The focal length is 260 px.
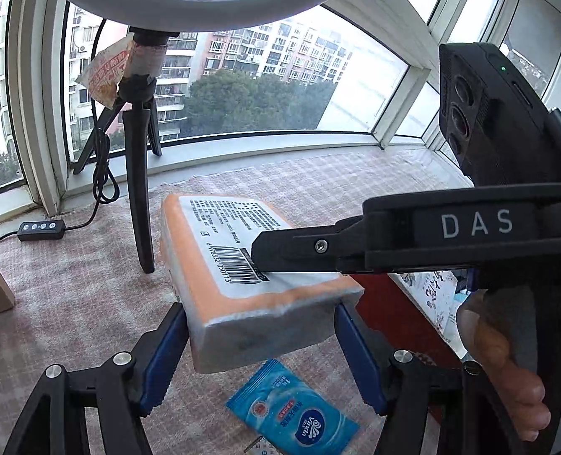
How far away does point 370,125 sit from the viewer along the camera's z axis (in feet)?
2.78

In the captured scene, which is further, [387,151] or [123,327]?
[387,151]

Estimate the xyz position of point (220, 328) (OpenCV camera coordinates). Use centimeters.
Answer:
(-2.2, 3.8, 9.1)

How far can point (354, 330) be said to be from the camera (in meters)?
0.09

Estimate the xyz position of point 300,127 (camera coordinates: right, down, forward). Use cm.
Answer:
(5.5, -26.4, 64.7)

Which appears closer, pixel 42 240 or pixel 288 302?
pixel 288 302

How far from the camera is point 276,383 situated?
0.23 metres

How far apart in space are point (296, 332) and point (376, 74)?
31.71 inches

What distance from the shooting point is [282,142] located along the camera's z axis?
56.6cm

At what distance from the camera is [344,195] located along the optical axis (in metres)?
0.53

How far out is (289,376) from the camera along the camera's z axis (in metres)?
0.23

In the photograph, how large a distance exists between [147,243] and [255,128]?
39.5cm

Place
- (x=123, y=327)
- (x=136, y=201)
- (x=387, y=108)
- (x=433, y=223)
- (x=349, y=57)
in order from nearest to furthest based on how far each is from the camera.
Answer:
1. (x=433, y=223)
2. (x=123, y=327)
3. (x=136, y=201)
4. (x=349, y=57)
5. (x=387, y=108)

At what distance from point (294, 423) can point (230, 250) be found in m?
0.20

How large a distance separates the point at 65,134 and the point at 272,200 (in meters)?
0.35

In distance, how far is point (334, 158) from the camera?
0.64 meters

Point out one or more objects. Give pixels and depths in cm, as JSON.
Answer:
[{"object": "black tripod", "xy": [139, 204], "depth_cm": 24.8}, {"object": "blue tissue packet", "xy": [292, 418], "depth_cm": 20.3}]

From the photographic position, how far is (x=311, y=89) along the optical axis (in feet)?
1.86
